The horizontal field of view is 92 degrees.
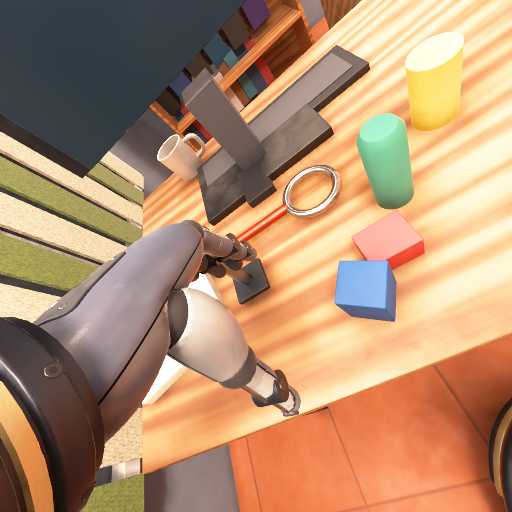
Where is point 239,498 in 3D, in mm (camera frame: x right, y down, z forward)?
(-66, 970, 988)

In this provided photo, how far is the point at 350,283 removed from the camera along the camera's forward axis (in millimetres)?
261

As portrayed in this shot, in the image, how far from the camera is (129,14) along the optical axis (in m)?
0.316

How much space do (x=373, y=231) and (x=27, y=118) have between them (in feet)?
1.700

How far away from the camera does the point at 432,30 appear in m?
0.420

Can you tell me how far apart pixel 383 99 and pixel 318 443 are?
1078 mm

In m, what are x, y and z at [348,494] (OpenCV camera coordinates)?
(0.304, 0.783, 0.811)

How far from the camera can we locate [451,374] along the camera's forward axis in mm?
786

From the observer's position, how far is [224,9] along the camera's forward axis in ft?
1.103

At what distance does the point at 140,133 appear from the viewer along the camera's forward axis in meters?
2.088

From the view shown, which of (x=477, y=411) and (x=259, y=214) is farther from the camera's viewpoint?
(x=477, y=411)

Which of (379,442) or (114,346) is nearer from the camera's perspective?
(114,346)

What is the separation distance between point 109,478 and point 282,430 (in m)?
0.605

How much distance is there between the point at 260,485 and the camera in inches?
37.97

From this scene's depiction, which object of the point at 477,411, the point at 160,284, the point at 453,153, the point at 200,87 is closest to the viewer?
the point at 160,284

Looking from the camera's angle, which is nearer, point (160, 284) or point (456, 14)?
point (160, 284)

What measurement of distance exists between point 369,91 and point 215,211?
36.5 centimetres

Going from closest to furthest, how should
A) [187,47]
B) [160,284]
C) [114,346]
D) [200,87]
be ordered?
[114,346], [160,284], [187,47], [200,87]

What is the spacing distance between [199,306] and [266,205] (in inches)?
15.84

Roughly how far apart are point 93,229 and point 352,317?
3.973 ft

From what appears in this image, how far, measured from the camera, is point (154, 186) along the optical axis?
5.897 feet

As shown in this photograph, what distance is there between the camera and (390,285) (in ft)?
0.847

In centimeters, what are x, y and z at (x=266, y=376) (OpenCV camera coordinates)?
(0.6, 6.5, 13.2)
